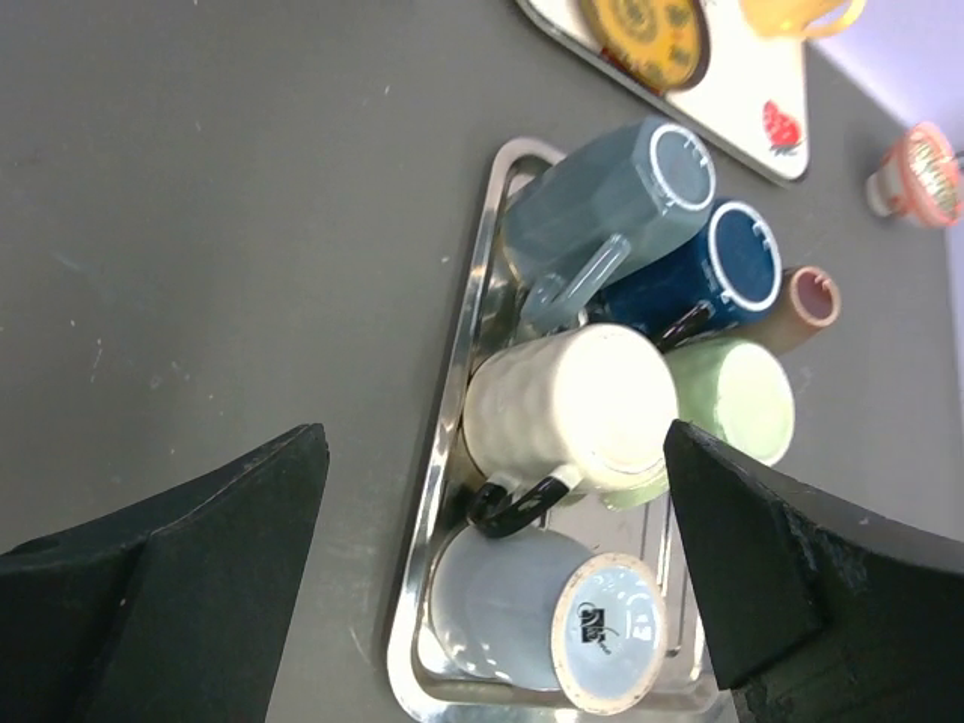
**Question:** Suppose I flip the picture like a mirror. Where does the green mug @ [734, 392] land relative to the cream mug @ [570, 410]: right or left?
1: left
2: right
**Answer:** 1: left

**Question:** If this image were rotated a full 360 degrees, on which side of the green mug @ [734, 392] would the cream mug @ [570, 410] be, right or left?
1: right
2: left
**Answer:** 2: left

